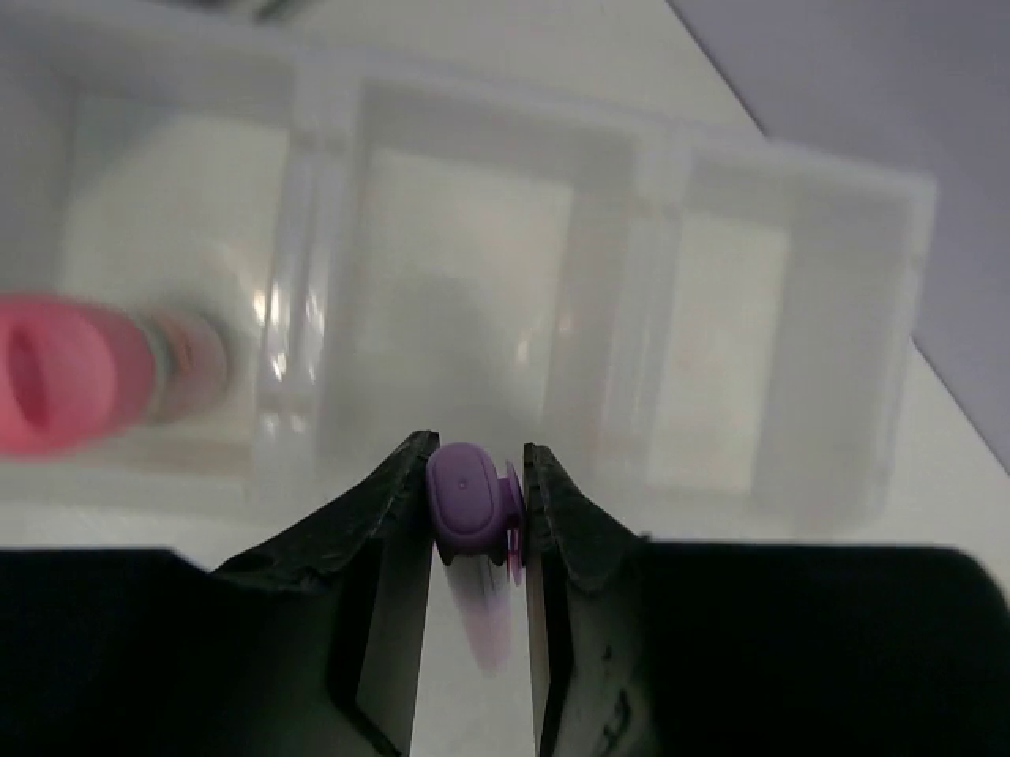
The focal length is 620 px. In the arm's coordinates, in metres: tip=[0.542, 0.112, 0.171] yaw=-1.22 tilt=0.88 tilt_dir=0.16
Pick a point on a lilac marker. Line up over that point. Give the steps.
Lilac marker: pixel (464, 492)
Going straight down, the gripper lands at: (479, 453)
Error right in the image ≈ -0.007 m
Error up in the image ≈ -0.005 m
Image right, in the arm's axes = (cos(yaw), sin(yaw)) = (cos(-1.22), sin(-1.22)) = (0.344, -0.939)
Image up, in the arm's axes = (-sin(yaw), cos(yaw)) = (0.939, 0.344)
Move = error right × image right + error up × image up = -0.007 × (0.344, -0.939) + (-0.005) × (0.939, 0.344) = (-0.007, 0.005) m
Target = tip + move = (0.542, 0.112) + (-0.007, 0.005) = (0.535, 0.117) m
Distance to move = √((-0.007)² + 0.005²) = 0.009 m
Lined up before moving (within 0.02 m)? 0.009 < 0.02, so yes
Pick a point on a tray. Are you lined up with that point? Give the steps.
Tray: pixel (632, 136)
Going straight down, the gripper lands at: (479, 453)
Error right in the image ≈ 0.069 m
Error up in the image ≈ 0.106 m
Image right, in the arm's axes = (cos(yaw), sin(yaw)) = (cos(-1.22), sin(-1.22)) = (0.344, -0.939)
Image up, in the arm's axes = (-sin(yaw), cos(yaw)) = (0.939, 0.344)
Move = error right × image right + error up × image up = 0.069 × (0.344, -0.939) + 0.106 × (0.939, 0.344) = (0.123, -0.028) m
Target = tip + move = (0.542, 0.112) + (0.123, -0.028) = (0.665, 0.084) m
Distance to move = √(0.123² + (-0.028)²) = 0.126 m
Lined up (within 0.02 m)? 0.126 ≥ 0.02, so no
